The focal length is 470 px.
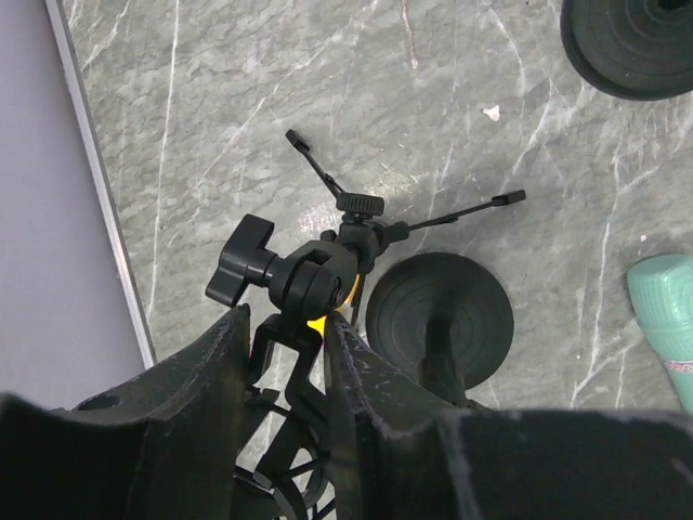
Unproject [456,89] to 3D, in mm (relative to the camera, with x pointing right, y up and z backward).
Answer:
(79, 125, -349)

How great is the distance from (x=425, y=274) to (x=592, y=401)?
0.157 metres

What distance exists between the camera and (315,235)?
38.0 centimetres

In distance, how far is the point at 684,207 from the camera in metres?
0.337

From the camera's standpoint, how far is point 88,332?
15.49 inches

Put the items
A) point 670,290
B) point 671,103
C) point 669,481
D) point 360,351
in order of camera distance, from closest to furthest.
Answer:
point 669,481 < point 360,351 < point 670,290 < point 671,103

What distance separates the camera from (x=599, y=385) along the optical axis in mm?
360

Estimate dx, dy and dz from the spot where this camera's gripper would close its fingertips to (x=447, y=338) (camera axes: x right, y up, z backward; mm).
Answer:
(91, -38, -193)

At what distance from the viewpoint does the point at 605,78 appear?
1.052 feet

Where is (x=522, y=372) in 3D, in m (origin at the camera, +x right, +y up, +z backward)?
(0.133, -0.086, -0.368)

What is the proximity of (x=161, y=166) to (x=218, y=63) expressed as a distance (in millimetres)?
99

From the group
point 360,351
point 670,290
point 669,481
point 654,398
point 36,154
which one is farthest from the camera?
point 36,154

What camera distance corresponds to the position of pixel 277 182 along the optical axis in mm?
379

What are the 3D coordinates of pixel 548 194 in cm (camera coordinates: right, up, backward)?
(14.4, 4.7, -34.9)

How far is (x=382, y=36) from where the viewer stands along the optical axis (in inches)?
13.86

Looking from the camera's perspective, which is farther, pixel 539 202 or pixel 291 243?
pixel 291 243

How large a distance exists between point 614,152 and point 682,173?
4.5cm

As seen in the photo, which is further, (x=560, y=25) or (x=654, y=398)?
(x=654, y=398)

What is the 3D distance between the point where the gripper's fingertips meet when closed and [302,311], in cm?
0.5

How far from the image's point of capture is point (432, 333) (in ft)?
1.115

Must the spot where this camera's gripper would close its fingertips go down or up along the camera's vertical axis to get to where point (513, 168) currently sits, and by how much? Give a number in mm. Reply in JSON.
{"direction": "up", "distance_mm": 85}

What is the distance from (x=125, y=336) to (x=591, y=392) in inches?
15.91

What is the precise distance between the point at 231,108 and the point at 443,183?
0.592ft

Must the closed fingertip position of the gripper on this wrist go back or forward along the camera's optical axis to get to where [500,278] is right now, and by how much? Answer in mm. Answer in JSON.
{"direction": "forward", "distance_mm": 214}

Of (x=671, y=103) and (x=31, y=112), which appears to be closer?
(x=671, y=103)

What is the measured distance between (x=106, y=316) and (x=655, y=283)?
1.423ft

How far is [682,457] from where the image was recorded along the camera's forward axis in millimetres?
34
